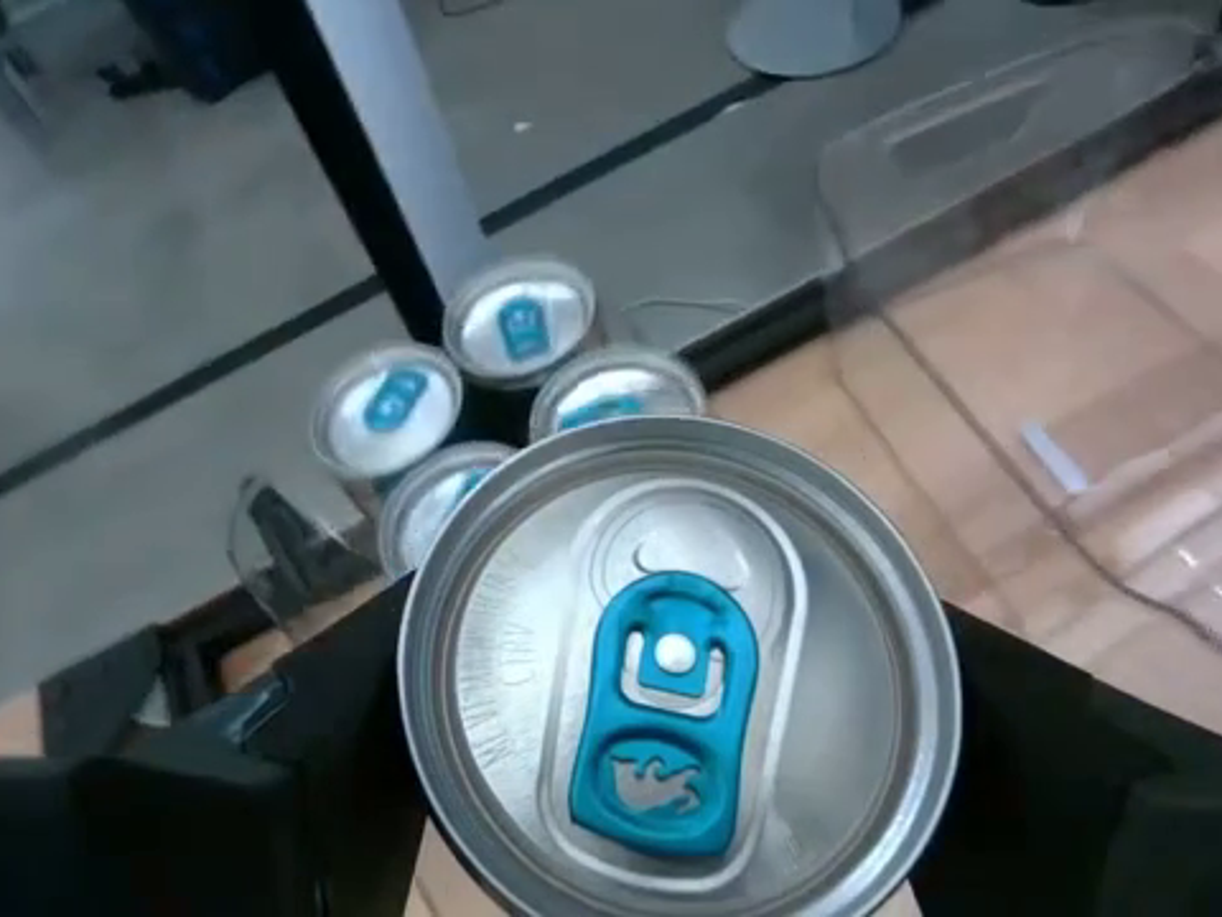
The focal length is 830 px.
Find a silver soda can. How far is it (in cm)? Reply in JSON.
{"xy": [675, 661], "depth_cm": 7.7}
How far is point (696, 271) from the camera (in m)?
1.586
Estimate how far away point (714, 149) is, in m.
1.771
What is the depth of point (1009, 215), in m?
0.408
